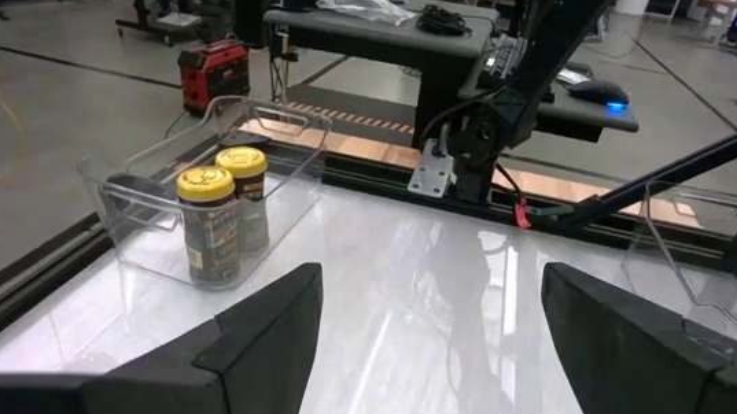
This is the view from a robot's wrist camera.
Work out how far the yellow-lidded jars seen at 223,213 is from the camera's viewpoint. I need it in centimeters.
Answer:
Roughly 41.0cm.
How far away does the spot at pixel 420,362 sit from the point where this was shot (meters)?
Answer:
Somewhere near 0.390m.
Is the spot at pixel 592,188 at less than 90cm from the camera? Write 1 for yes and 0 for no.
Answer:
1
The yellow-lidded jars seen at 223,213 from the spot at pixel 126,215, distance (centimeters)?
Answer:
Close to 9.4cm.
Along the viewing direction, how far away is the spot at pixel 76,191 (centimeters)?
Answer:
210.4cm from the camera.
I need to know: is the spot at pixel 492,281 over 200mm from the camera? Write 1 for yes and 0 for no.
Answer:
1
